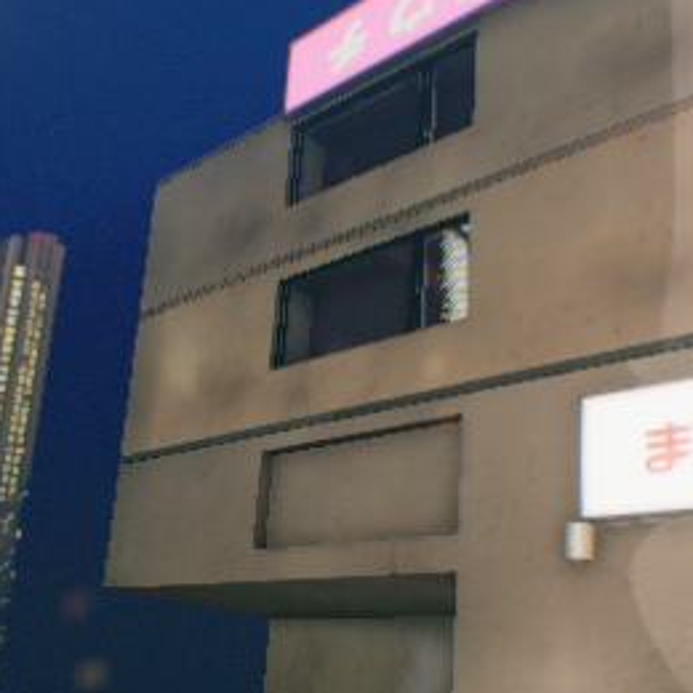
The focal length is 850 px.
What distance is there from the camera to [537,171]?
39.8 ft

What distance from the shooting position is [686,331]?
994 centimetres

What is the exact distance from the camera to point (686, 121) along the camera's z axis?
433 inches

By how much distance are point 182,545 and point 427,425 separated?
16.4 ft

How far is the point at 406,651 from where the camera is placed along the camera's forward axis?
15680 millimetres

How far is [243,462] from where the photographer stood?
45.3 feet

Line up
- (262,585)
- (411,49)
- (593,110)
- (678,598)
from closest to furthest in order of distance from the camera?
1. (678,598)
2. (593,110)
3. (262,585)
4. (411,49)

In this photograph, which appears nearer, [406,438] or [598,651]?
[598,651]

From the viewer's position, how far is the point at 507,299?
11.7 meters

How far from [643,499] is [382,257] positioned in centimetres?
616

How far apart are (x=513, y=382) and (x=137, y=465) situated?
777 cm

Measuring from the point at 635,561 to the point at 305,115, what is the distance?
9.87 m

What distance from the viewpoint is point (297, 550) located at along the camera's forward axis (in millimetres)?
12378

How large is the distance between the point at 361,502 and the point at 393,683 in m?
5.35

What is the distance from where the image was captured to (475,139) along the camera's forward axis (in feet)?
42.9

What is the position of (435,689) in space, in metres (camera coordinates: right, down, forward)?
(1.64, 6.36, 15.00)

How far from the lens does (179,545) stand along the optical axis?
46.3ft

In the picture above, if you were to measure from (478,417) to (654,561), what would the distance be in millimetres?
2980

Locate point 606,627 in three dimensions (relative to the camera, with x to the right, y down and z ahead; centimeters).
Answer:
(283, 312, 914)

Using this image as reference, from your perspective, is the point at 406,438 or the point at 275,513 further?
the point at 275,513

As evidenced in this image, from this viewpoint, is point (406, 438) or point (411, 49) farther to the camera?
point (411, 49)

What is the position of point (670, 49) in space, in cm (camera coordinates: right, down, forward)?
(388, -345, 1153)

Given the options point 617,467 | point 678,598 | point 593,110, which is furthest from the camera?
point 593,110
